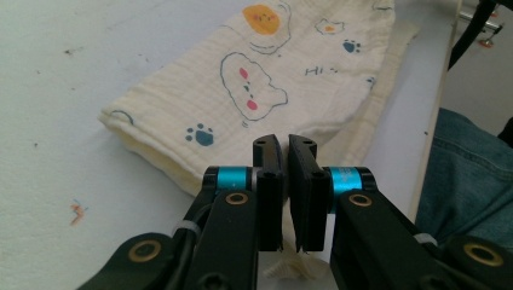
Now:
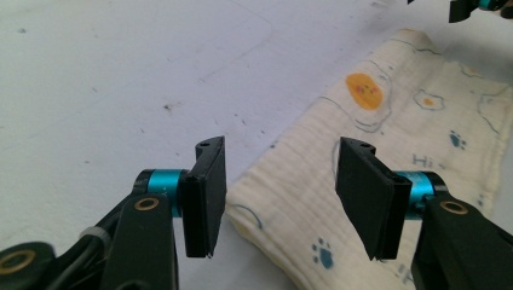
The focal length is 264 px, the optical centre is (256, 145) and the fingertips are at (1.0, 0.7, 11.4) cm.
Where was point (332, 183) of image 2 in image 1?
[219, 85]
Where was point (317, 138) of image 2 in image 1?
[205, 53]
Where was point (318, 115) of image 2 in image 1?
[210, 37]
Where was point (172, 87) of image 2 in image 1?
[76, 35]
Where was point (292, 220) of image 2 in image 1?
[167, 112]
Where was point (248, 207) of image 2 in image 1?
[122, 110]
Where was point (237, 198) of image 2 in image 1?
[114, 105]
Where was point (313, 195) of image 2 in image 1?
[197, 94]
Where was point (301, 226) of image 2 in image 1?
[177, 115]
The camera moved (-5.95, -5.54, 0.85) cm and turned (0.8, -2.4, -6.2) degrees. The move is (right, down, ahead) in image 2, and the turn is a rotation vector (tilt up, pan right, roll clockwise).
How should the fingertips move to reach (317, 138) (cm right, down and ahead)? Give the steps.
Same point in image 1: (205, 53)
Lens distortion: small
Corrected for the turn = (205, 53) rotated by (-0.8, 2.4, 6.2) degrees = (226, 53)
Parallax in x = 226 - 317 = -91 px
Pixels from centre = 226 - 256 = -30 px
Depth = (focal length * move right - pixels from centre * move ahead) / parallax = (264 * (-5.95) - (-30) * 0.85) / (-91) = (-1570.8 - (-25.5)) / (-91) = -1545.3 / (-91) = 17.0 cm
Right of the camera = (x - centre x) * depth / focal length = (317 - 256) * 17.0 / 264 = 3.9 cm
Down from the camera = (y - centre y) * depth / focal length = (138 - 145) * 17.0 / 264 = -0.5 cm
From the fingertips = (right, down, depth) - fingertips = (3.9, -0.5, 17.0) - (1.0, 0.7, 11.4) = (2.9, -1.2, 5.6) cm
Would the fingertips close on that exact spot? no
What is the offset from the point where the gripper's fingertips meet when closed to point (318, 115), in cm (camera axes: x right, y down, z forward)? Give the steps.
Same point in image 1: (210, 37)
Lens distortion: small
Corrected for the turn = (210, 37) rotated by (-0.8, 2.4, 6.2) degrees = (233, 38)
Parallax in x = 233 - 318 = -85 px
Pixels from centre = 233 - 256 = -23 px
Depth = (focal length * move right - pixels from centre * move ahead) / parallax = (264 * (-5.95) - (-23) * 0.85) / (-85) = (-1570.8 - (-19.55)) / (-85) = -1551.25 / (-85) = 18.2 cm
Right of the camera = (x - centre x) * depth / focal length = (318 - 256) * 18.2 / 264 = 4.3 cm
Down from the camera = (y - centre y) * depth / focal length = (115 - 145) * 18.2 / 264 = -2.1 cm
From the fingertips = (right, down, depth) - fingertips = (4.3, -2.1, 18.2) - (1.0, 0.7, 11.4) = (3.3, -2.8, 6.8) cm
Would the fingertips close on that exact spot? no
